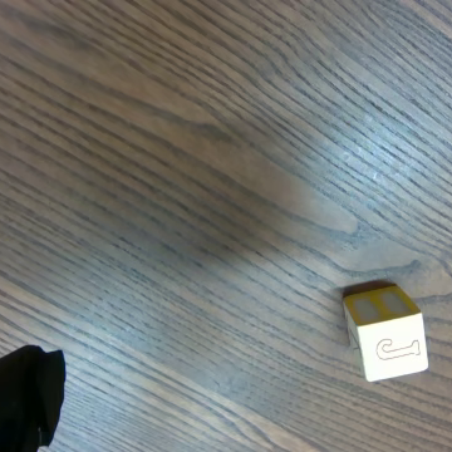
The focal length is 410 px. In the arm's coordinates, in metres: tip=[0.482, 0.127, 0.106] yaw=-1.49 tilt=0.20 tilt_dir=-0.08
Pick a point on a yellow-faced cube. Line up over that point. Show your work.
Yellow-faced cube: pixel (382, 313)
Going straight down, the gripper lands at: (243, 238)
Gap right in the image ≈ 0.064 m
Gap up in the image ≈ -0.029 m
Image right, in the arm's axes = (cos(yaw), sin(yaw)) = (cos(-1.49), sin(-1.49)) = (0.081, -0.997)
Image up, in the arm's axes = (-sin(yaw), cos(yaw)) = (0.997, 0.081)
Move = gap right * image right + gap up * image up = 0.064 * (0.081, -0.997) + (-0.029) * (0.997, 0.081) = (-0.024, -0.066) m
Target = tip + move = (0.482, 0.127) + (-0.024, -0.066) = (0.458, 0.061) m
Length of the move = sqrt((-0.024)^2 + (-0.066)^2) = 0.070 m
Lined up already (within 0.02 m)? 0.070 >= 0.02, so no
